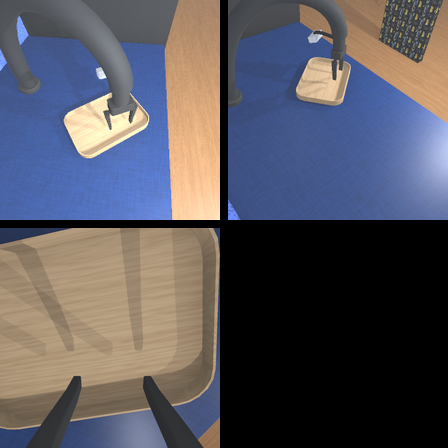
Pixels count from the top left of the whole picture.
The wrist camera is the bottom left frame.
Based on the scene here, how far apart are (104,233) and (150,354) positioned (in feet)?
0.426

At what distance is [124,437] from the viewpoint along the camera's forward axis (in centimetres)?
22.5

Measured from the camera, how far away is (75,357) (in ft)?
0.590

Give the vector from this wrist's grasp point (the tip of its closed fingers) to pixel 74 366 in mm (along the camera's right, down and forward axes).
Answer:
(-45, -13, 20)

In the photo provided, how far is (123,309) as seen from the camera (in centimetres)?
16.2

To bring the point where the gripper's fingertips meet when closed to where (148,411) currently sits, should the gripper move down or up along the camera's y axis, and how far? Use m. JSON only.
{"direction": "down", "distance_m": 0.053}

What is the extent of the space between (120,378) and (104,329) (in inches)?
2.61

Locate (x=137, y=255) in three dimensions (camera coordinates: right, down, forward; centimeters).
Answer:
(2.5, -7.8, 14.6)

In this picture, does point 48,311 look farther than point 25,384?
No

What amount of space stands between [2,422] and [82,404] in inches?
3.96

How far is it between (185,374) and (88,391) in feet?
0.398

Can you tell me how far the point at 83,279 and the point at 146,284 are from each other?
0.205 feet

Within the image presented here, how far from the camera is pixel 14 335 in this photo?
0.561 feet

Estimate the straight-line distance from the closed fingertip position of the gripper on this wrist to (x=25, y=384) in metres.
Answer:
0.111

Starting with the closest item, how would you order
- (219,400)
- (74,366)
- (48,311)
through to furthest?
1. (48,311)
2. (74,366)
3. (219,400)

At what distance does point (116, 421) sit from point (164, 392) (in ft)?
0.259

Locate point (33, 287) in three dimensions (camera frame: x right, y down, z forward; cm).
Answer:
(-7.7, -5.0, 15.5)

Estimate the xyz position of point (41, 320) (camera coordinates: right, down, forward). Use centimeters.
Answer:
(-7.3, -1.9, 16.6)

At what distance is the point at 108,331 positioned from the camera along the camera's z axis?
170mm

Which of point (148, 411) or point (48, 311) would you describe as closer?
point (48, 311)

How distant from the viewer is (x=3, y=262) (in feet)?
0.483

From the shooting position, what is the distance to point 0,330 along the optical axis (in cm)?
16.9

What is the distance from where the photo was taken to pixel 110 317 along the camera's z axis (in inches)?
6.49

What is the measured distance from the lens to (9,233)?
0.142 metres

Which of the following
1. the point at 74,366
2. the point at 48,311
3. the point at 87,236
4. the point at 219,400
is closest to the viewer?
the point at 87,236

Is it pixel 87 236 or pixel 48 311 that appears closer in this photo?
pixel 87 236

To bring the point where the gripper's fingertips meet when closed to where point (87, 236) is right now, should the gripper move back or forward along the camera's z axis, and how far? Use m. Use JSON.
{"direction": "back", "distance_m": 0.024}
